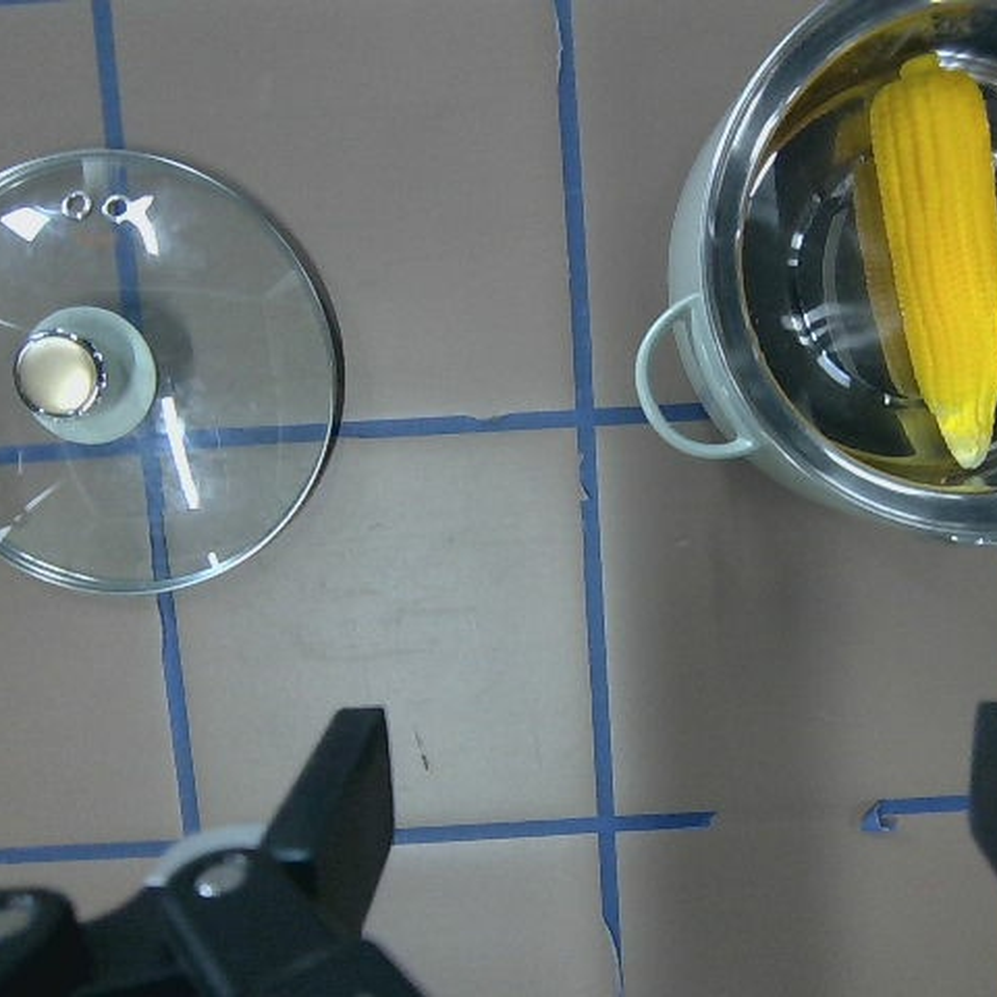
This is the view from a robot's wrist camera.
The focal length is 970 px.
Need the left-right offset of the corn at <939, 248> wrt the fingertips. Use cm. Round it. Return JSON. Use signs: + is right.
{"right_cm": 13}
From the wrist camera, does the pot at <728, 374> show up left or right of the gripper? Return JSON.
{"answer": "right"}
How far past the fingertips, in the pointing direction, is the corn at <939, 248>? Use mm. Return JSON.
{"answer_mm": 300}
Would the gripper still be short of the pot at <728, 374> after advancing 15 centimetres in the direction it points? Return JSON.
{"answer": true}
